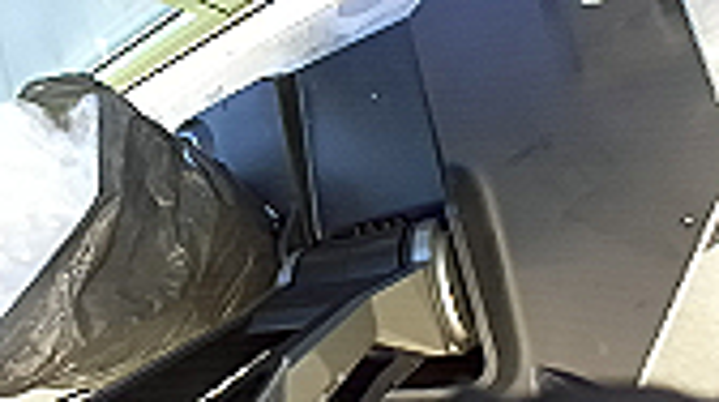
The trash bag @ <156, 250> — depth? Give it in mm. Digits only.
321

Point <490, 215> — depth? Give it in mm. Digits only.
376

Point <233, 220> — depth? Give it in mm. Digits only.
385

